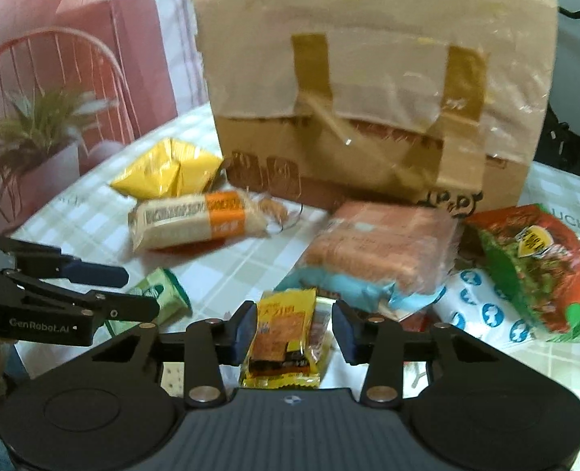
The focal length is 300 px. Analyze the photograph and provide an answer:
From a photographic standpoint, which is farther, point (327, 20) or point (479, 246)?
point (479, 246)

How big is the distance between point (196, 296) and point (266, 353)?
9.1cm

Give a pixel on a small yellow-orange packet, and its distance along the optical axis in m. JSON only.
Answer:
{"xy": [285, 337], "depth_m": 0.173}

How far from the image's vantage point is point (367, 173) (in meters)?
0.24

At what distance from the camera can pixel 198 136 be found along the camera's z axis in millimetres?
490

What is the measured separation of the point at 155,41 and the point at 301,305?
63.6 centimetres

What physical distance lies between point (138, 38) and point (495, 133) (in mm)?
645

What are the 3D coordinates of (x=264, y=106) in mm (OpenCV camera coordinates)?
(-22, -112, 244)

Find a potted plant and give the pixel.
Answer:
(32, 135)

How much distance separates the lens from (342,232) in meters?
0.20

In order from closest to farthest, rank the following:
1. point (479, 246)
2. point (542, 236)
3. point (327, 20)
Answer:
point (542, 236), point (327, 20), point (479, 246)

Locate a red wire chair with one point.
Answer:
(52, 67)

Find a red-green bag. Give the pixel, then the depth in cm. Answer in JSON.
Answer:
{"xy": [537, 268], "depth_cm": 12.8}

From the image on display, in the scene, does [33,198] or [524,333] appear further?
[33,198]

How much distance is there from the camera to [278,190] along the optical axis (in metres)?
0.31

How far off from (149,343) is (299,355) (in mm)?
107

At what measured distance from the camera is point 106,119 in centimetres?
49.7

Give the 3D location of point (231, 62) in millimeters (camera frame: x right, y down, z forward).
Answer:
(-52, -152, 230)

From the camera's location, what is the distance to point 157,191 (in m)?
0.26

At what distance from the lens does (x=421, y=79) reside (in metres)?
0.17

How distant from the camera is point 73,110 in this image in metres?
0.43
